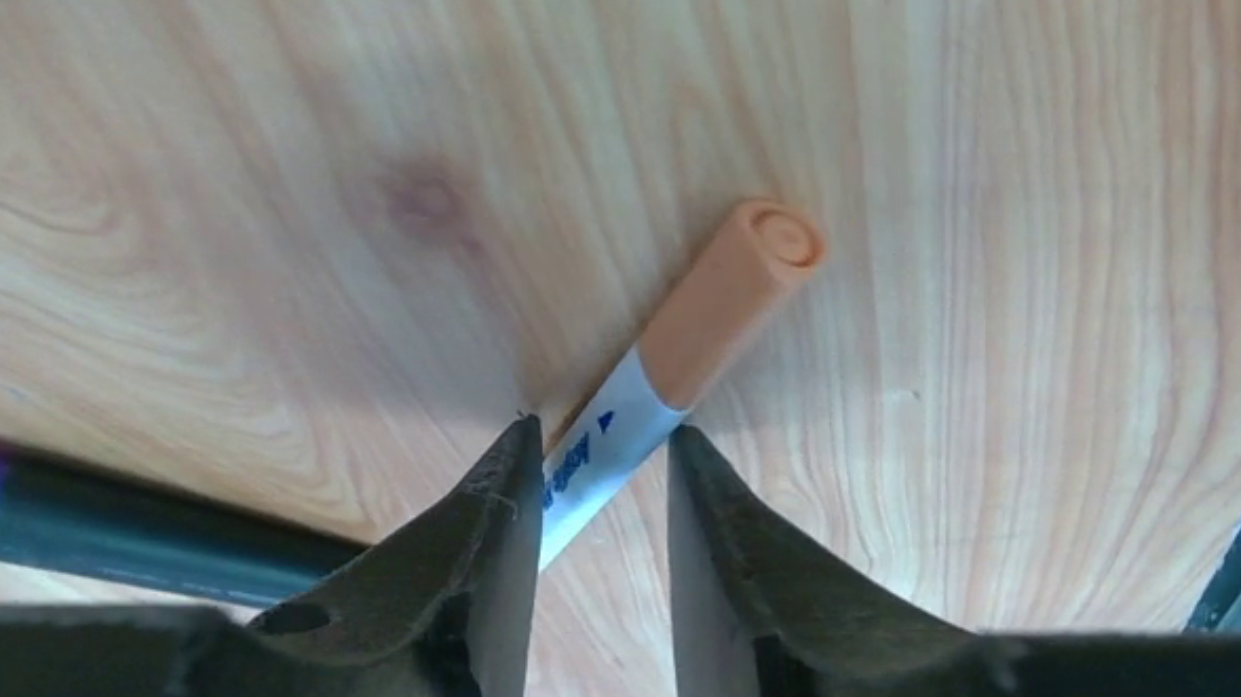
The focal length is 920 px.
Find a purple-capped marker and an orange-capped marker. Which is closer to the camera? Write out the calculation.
Purple-capped marker: at (17, 503), depth ≈ 16.7 cm
Orange-capped marker: at (695, 334), depth ≈ 12.1 cm
Depths: 12.1 < 16.7
Closer to the camera: orange-capped marker
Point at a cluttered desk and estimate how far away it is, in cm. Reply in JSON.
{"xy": [231, 47], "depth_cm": 9.7}
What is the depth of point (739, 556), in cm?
9.0
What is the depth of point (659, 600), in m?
0.212
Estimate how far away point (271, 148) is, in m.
0.109
